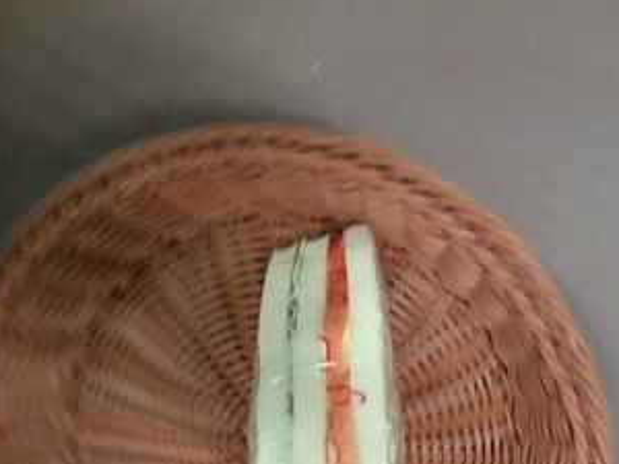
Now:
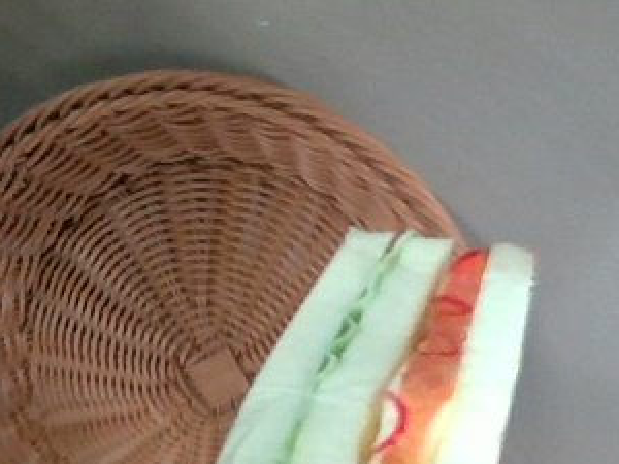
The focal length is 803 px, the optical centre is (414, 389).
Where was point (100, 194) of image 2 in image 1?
[148, 260]
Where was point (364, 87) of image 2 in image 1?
[428, 128]
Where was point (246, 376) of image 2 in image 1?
hidden
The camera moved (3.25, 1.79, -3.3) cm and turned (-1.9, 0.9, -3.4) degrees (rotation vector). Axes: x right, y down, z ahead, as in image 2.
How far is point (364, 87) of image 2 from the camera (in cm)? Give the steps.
Match in image 1: (428, 128)
Lens distortion: small
Corrected for the turn = (428, 128) rotated by (1.9, -0.9, 3.4) degrees = (432, 99)
Shift in x = 432 - 364 = 68 px
Pixels from centre = 432 - 414 = 18 px
Depth = (focal length · move right - pixels from centre · move ahead) / shift = (803 · 3.25 - 18 · (-3.3)) / 68 = (2609.75 - (-59.4)) / 68 = 2669.15 / 68 = 39.3 cm
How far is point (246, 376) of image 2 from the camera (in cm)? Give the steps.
Match in image 1: hidden, so can't triangulate
Depth ≈ 40.9 cm
